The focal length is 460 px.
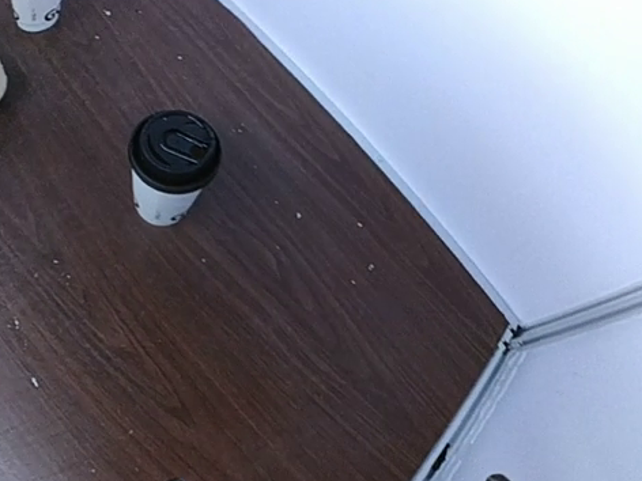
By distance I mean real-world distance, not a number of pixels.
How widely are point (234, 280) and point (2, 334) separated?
0.26 m

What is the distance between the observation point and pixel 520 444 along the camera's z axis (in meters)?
0.49

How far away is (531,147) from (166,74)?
48.1 centimetres

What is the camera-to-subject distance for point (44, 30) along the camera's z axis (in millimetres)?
514

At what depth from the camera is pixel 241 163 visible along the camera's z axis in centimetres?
56.6

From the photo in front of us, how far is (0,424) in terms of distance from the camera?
33.9 centimetres

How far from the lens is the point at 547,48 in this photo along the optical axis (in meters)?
0.45

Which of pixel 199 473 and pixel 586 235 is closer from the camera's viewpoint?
pixel 199 473

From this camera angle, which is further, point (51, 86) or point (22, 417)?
point (51, 86)

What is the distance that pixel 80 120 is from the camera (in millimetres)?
493

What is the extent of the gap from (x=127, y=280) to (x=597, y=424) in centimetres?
53.1

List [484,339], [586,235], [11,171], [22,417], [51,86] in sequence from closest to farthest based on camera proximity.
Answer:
[22,417], [11,171], [51,86], [586,235], [484,339]

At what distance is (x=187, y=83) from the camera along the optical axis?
0.58m

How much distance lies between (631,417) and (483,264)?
13.26 inches

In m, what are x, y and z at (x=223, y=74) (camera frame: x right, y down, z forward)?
(-0.137, -0.234, 0.612)

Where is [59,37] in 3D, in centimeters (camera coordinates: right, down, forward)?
(-35.7, -28.0, 52.0)

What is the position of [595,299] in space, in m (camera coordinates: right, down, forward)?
(0.390, 0.081, 0.574)

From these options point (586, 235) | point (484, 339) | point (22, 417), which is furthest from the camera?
point (484, 339)

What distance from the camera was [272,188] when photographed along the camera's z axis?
22.49 inches

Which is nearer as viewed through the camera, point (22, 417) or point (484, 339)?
point (22, 417)

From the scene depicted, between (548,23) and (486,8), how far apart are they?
0.07 m

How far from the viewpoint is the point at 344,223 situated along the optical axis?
598 millimetres

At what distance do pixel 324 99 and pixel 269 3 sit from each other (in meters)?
0.18
